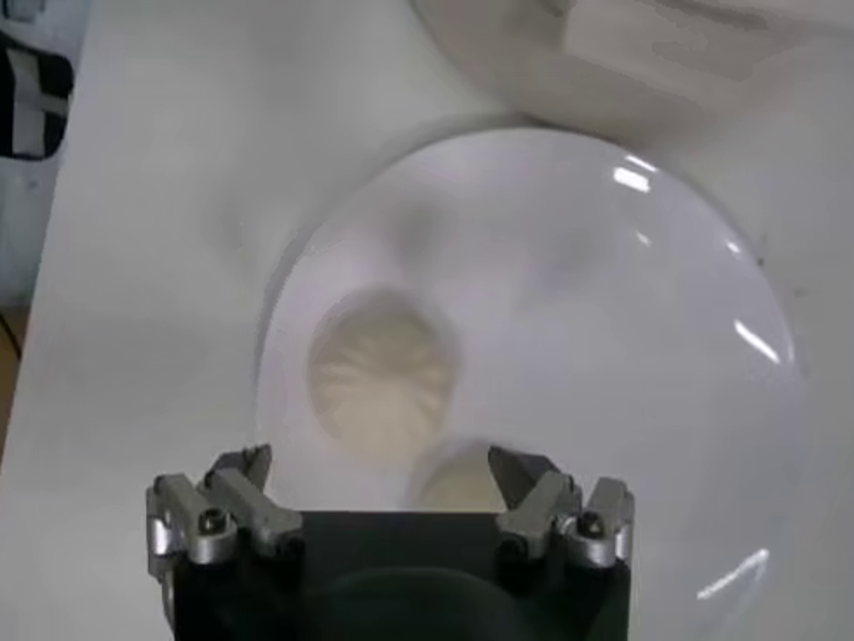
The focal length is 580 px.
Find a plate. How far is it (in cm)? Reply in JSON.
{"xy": [579, 272], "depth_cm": 35.5}
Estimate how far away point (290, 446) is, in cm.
32.8
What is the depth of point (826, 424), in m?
0.355
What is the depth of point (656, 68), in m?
0.237
